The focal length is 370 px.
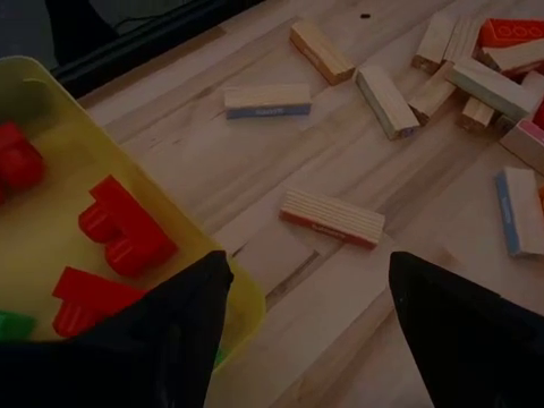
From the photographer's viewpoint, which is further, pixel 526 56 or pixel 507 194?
pixel 526 56

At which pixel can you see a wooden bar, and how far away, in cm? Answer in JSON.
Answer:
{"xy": [332, 215], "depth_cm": 27.1}

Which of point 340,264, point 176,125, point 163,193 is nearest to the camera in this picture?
point 163,193

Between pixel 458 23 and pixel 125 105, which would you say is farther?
pixel 458 23

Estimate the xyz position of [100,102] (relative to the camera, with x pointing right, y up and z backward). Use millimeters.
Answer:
(-152, 90, -327)

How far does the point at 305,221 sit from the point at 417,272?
18.4 cm

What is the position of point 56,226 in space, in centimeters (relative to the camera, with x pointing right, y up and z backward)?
(-15.9, -1.6, -27.1)

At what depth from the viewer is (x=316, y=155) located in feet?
1.022

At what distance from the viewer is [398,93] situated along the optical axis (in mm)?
328

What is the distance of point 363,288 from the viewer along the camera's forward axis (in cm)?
26.2

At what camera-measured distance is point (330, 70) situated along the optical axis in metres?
0.339

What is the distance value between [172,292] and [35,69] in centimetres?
26.5

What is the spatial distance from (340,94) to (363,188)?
101 mm

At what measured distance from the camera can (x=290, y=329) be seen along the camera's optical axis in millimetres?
247

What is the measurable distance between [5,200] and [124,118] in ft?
0.361

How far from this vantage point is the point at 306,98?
1.048 feet

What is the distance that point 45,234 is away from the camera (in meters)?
0.268

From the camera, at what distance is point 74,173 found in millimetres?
290
